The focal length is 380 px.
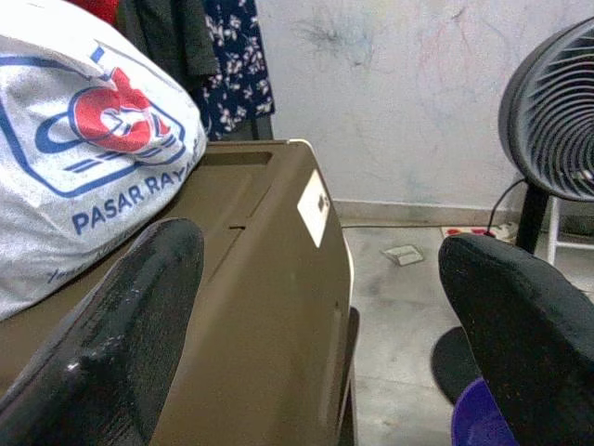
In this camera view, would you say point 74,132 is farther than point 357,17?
No

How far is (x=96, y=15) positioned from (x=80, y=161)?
240 millimetres

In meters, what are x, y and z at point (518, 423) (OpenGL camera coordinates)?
(0.042, -0.037, -0.071)

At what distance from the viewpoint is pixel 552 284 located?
6.7 centimetres

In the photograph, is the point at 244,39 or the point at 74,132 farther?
the point at 244,39

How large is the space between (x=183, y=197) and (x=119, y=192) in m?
0.10

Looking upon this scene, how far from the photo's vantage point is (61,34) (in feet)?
0.85

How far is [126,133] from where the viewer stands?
29.1cm

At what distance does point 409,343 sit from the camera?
40.39 inches

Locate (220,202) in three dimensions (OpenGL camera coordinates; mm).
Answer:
(-75, 21, -362)

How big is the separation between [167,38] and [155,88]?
1.765 ft

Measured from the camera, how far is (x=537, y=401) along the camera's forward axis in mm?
65

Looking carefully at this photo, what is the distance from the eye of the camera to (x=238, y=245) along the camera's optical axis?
0.881ft

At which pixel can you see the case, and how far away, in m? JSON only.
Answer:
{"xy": [269, 307], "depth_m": 0.270}

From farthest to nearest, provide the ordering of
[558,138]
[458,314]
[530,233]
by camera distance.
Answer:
[530,233] → [558,138] → [458,314]

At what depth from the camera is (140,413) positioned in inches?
2.59

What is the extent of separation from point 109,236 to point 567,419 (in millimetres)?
296

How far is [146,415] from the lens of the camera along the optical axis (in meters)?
0.07
